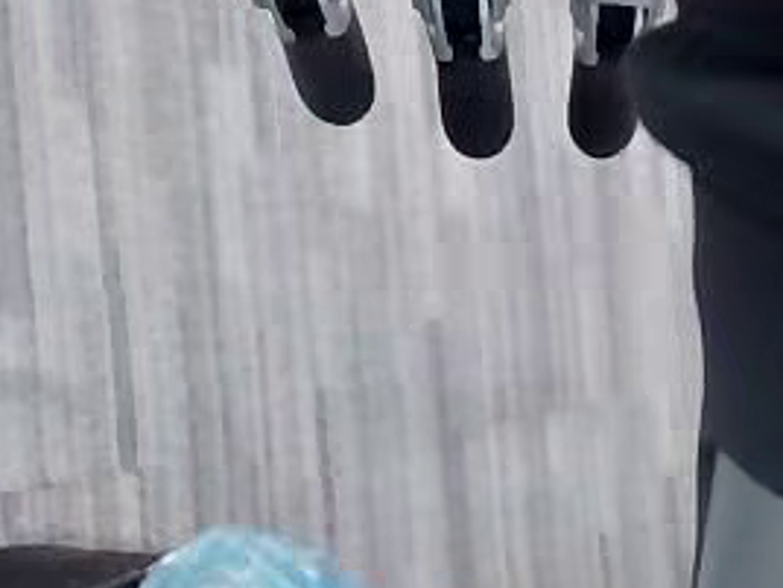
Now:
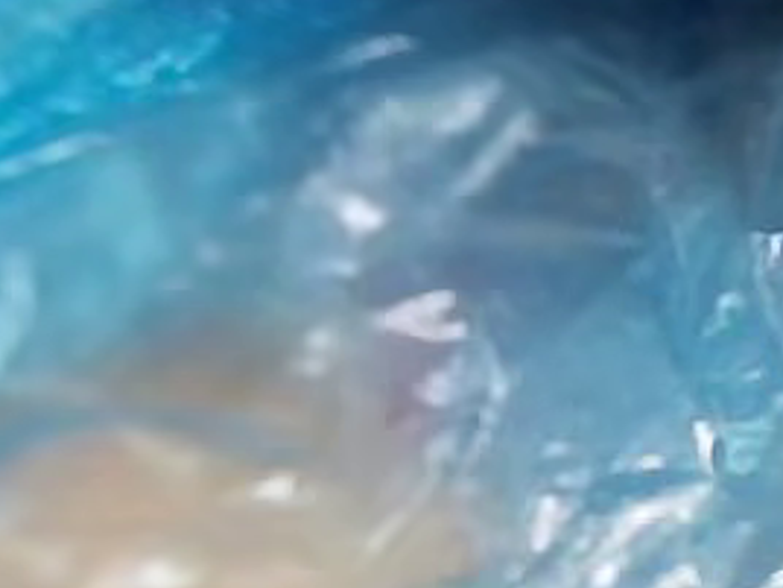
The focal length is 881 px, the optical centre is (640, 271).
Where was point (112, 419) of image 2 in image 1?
out of view
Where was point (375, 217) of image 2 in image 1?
out of view
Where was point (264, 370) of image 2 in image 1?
out of view
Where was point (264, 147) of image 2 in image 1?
out of view
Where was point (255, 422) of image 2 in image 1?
out of view
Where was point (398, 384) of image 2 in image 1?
out of view
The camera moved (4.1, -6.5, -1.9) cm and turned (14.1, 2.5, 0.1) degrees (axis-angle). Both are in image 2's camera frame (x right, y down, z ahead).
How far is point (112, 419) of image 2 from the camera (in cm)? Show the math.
Same point in image 1: out of view, so can't triangulate
Depth ~ 9.3 cm
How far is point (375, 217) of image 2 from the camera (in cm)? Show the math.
Same point in image 1: out of view, so can't triangulate
Depth ~ 10.2 cm
